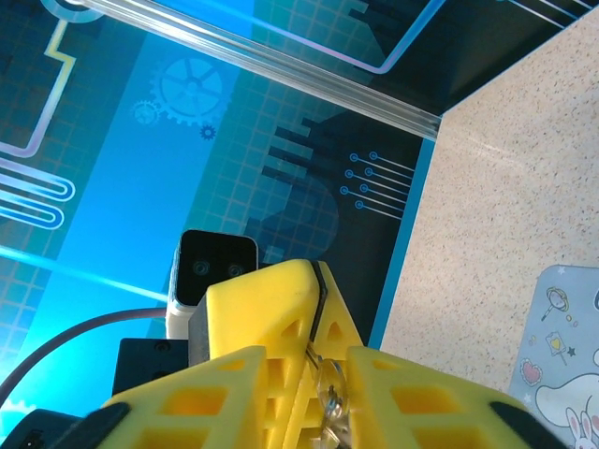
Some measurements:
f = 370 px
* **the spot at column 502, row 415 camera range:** 59 mm.
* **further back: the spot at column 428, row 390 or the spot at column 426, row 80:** The spot at column 426, row 80.
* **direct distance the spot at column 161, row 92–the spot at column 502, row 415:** 773 mm.
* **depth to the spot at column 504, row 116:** 518 mm.
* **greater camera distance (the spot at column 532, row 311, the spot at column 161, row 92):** The spot at column 161, row 92.
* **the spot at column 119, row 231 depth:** 672 mm.
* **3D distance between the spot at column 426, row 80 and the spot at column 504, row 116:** 197 mm.
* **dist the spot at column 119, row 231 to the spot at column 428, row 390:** 701 mm.
